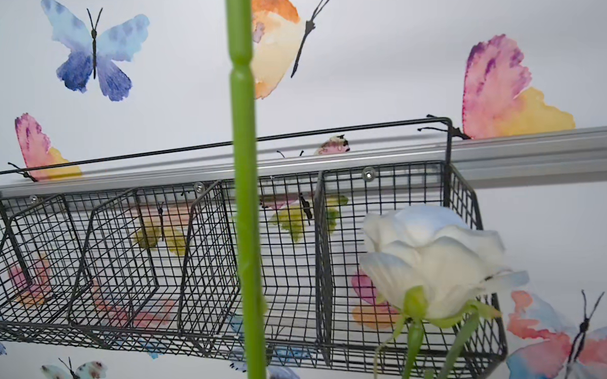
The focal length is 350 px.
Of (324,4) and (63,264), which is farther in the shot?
(63,264)

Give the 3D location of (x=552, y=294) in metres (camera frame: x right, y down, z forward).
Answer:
(0.253, 0.103, 0.397)

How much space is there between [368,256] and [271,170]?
19.0 centimetres

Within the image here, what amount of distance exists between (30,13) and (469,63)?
0.49m

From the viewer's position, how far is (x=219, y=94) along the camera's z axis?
0.38 m

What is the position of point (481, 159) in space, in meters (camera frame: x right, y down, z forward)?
(0.157, -0.023, 0.343)

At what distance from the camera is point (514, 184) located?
0.37m

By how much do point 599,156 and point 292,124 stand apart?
26.5cm

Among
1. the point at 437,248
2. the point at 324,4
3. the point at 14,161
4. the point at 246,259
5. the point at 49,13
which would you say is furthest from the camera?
the point at 14,161

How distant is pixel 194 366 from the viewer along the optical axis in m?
0.48

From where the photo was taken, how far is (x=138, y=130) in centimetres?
40.4

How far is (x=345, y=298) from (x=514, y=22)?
0.30 meters

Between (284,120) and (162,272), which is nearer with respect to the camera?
(284,120)

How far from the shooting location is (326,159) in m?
0.36

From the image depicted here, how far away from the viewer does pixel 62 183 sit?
0.40 m

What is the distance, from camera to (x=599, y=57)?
342mm

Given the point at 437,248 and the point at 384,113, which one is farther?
the point at 384,113

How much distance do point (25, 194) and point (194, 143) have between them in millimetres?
243

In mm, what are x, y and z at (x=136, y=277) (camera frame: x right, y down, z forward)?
(-238, 117, 455)

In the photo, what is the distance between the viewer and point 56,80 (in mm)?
398

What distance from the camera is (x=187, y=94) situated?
387 millimetres

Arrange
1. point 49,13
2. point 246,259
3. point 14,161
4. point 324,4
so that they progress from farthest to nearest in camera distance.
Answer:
point 14,161, point 49,13, point 324,4, point 246,259

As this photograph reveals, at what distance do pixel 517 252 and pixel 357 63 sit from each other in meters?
0.24
